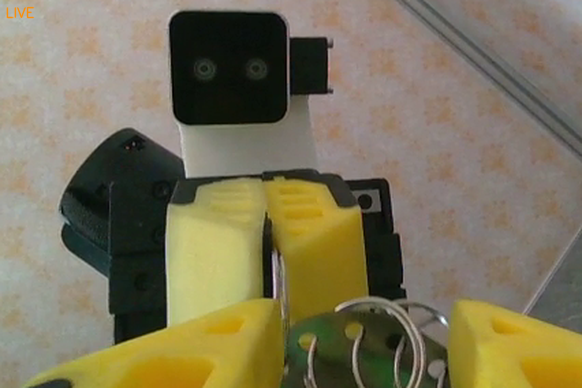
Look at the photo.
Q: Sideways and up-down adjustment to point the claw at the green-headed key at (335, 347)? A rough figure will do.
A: left: 0.01 metres, down: 0.01 metres
